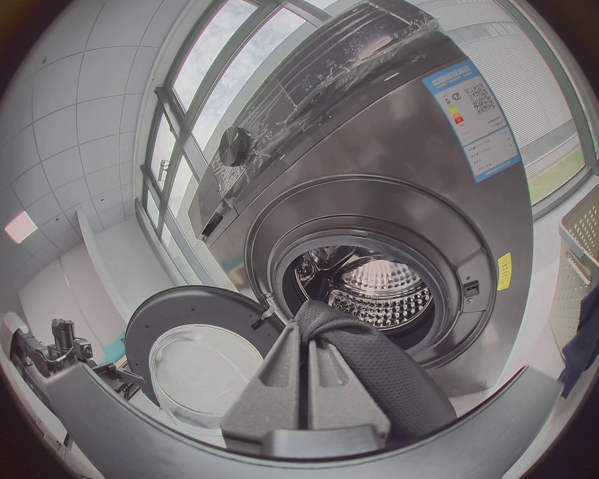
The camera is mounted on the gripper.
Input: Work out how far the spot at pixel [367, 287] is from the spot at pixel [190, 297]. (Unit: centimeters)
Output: Roughly 54.7cm.
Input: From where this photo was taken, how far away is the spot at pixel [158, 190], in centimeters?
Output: Estimated at 208.7cm.
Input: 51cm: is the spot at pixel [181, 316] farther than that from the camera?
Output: No.
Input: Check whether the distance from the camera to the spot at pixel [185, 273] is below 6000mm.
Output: Yes.
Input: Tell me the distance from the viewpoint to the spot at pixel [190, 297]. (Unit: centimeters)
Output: 29.6cm.
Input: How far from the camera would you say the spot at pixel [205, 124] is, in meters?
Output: It's about 1.172m away.
